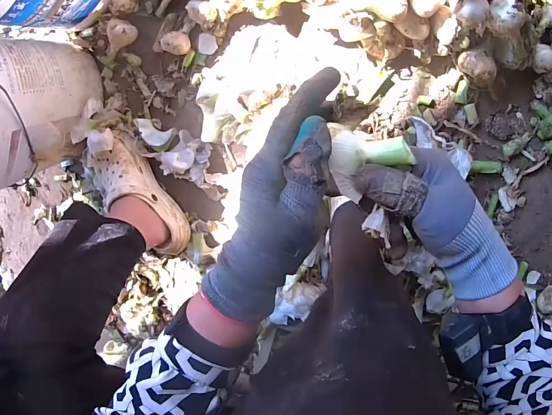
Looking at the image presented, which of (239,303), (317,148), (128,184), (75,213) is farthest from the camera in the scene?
(128,184)

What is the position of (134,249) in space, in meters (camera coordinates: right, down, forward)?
(-0.220, 0.065, 0.510)

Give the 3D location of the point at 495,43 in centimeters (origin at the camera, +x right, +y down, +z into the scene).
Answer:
(32.2, -23.8, 39.4)

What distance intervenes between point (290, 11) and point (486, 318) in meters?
0.490

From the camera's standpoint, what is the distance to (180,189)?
2.051ft

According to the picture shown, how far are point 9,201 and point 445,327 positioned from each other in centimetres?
105.4

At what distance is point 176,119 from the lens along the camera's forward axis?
592mm

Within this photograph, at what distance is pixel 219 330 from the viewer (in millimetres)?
246

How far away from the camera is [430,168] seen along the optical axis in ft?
0.765

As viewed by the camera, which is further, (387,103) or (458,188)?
(387,103)

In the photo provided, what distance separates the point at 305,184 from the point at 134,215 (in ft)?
1.409

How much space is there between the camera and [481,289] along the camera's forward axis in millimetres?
249

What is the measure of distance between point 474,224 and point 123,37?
1.987 ft

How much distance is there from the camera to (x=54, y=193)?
0.737 m

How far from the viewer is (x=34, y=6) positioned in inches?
15.90

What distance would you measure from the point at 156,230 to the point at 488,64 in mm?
584

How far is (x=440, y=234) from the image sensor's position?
227mm

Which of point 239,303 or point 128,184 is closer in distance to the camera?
point 239,303

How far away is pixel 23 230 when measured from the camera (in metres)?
0.799

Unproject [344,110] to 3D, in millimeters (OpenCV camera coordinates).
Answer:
(51, -72, 251)

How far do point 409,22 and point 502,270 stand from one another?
320 mm

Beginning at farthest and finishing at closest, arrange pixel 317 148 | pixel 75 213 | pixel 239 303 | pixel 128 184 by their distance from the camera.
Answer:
pixel 128 184 → pixel 75 213 → pixel 239 303 → pixel 317 148

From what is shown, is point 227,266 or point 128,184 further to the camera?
point 128,184
